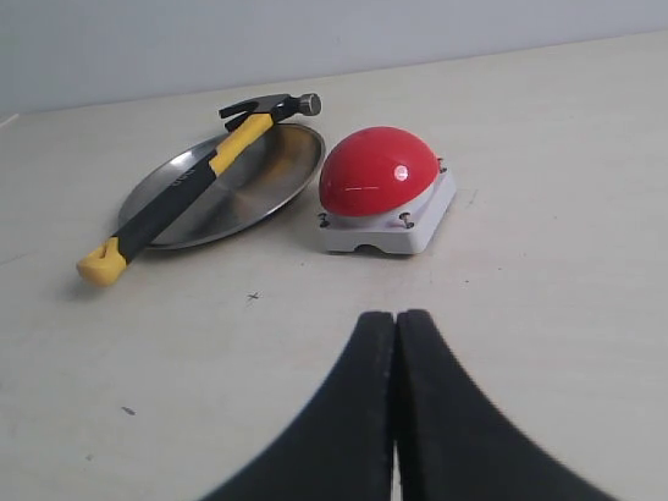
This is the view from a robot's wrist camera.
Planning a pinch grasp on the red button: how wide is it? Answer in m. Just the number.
0.086

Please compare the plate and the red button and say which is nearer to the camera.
red button

